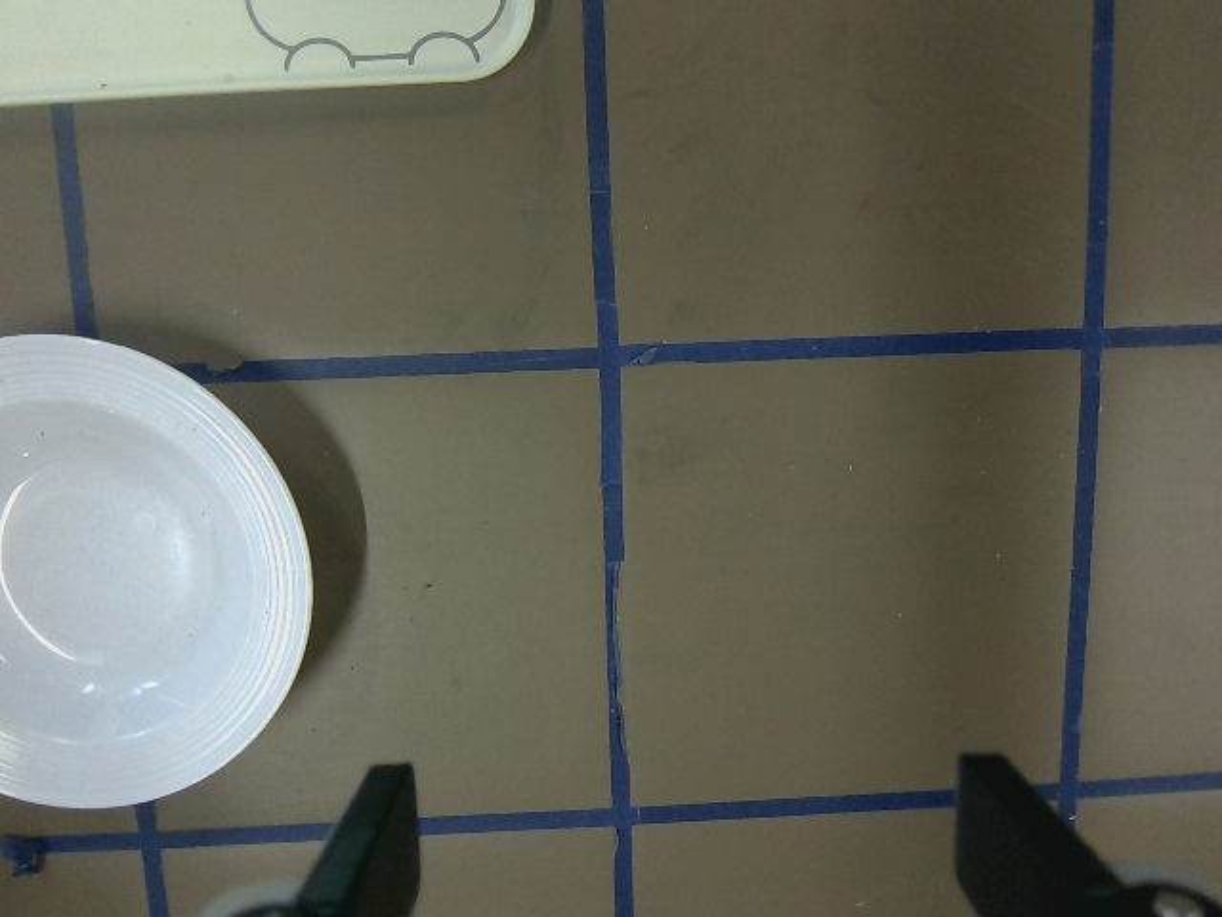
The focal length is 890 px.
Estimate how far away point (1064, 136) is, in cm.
41.7
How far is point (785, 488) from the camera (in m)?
0.44
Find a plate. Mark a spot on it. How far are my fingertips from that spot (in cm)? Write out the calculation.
Where the fingertips would meet: at (680, 778), depth ≈ 16.0 cm
Plate: at (155, 558), depth ≈ 42.9 cm
Forward = object depth - fingertip depth = 42.9 - 16.0 = 26.9 cm
Right of the fingertips ≈ -23.4 cm
Down from the fingertips ≈ -0.9 cm
Total distance = sqrt(forward^2 + right^2 + down^2) = sqrt(26.9^2 + (-23.4)^2 + (-0.9)^2) = 35.7 cm
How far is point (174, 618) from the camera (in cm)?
43.4
